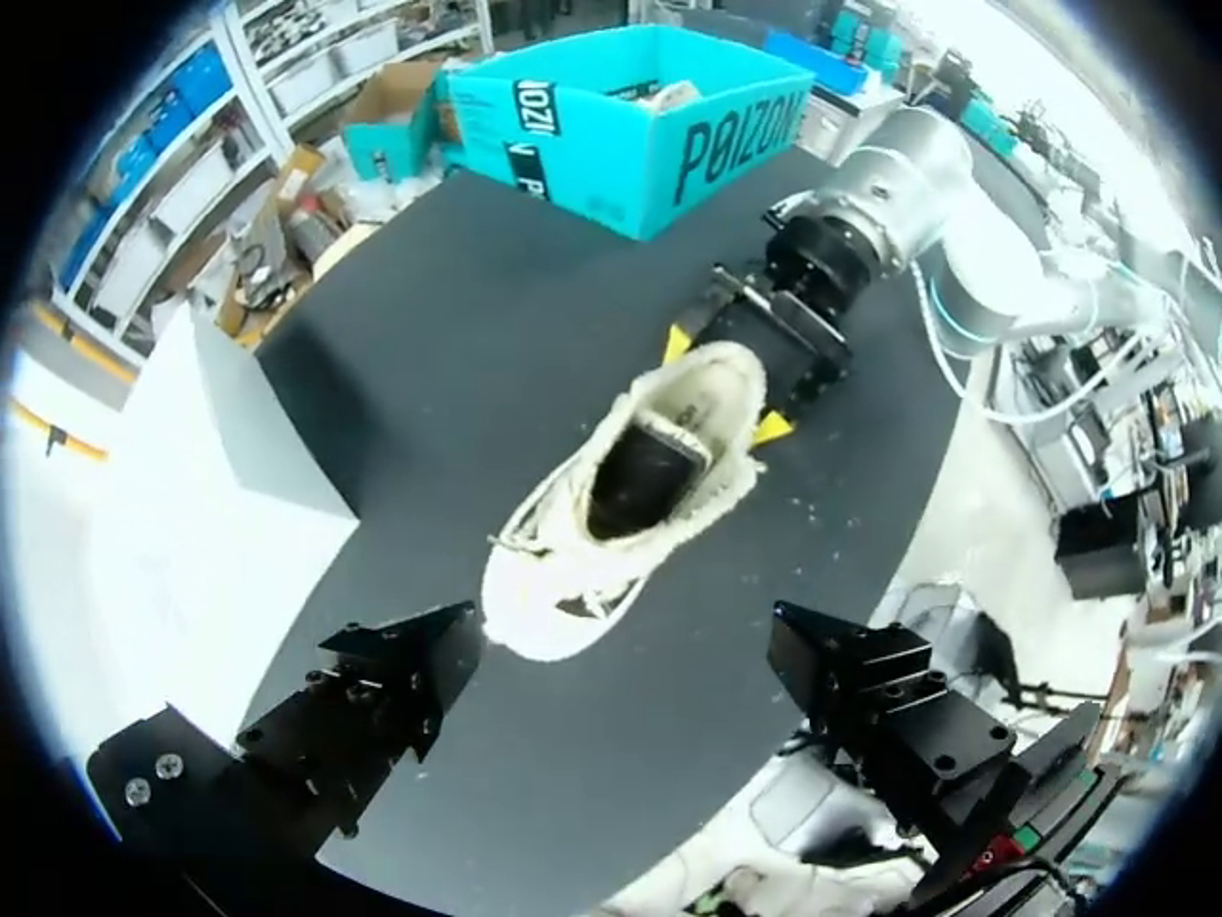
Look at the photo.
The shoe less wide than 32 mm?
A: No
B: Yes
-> A
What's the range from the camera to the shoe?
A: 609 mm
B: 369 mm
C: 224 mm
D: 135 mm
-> C
